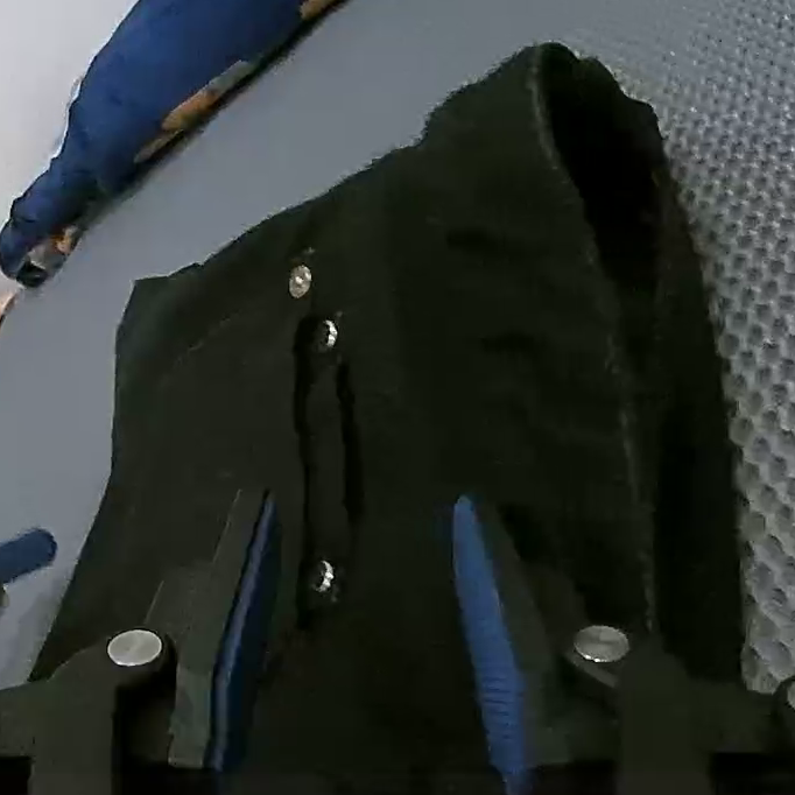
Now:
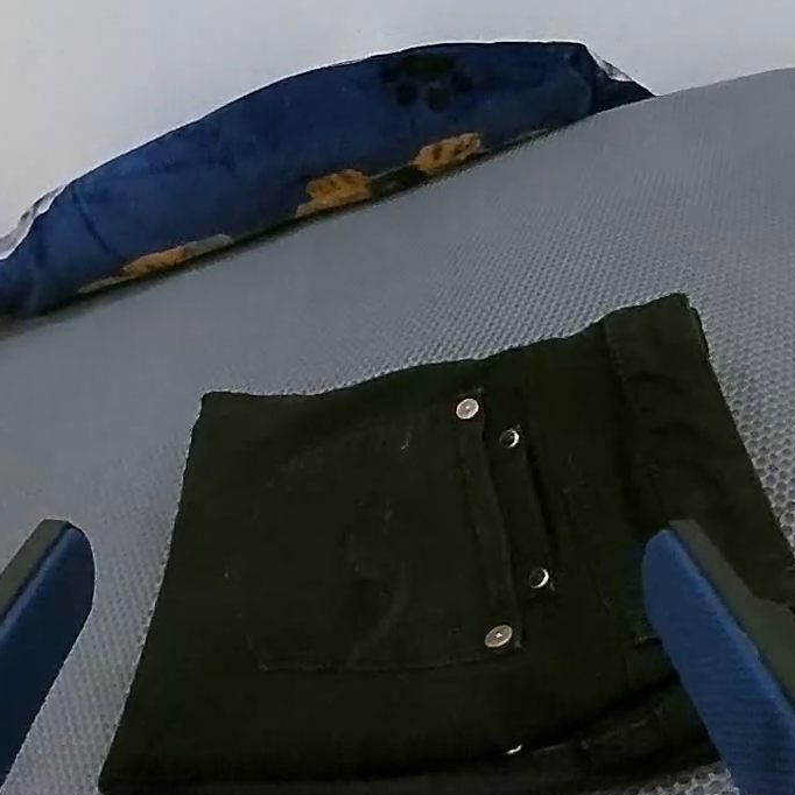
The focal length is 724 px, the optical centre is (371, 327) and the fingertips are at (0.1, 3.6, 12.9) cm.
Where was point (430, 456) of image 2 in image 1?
[271, 352]
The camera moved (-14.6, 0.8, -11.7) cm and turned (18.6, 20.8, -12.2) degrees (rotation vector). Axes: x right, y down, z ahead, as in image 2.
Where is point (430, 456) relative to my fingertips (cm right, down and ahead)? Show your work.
Same point in image 1: (271, 352)
Lens distortion: small
With the camera's turn undone = (271, 352) rotated by (-18.6, -20.8, 12.2) degrees = (-75, 561)
Parallax in x = -75 - 430 = -505 px
Pixels from centre = -75 - 371 = -446 px
Depth = (focal length * move right - pixels from centre * move ahead) / parallax = (724 * (-14.6) - (-446) * (-11.7)) / (-505) = (-10570.4 - 5218.2) / (-505) = -15788.6 / (-505) = 31.3 cm
Right of the camera = (x - centre x) * depth / focal length = (430 - 371) * 31.3 / 724 = 2.6 cm
Down from the camera = (y - centre y) * depth / focal length = (456 - 327) * 31.3 / 724 = 5.6 cm
From the fingertips = (right, down, depth) - fingertips = (2.6, 5.6, 31.3) - (0.1, 3.6, 12.9) = (2.5, 2.0, 18.4) cm
Between the fingers? no
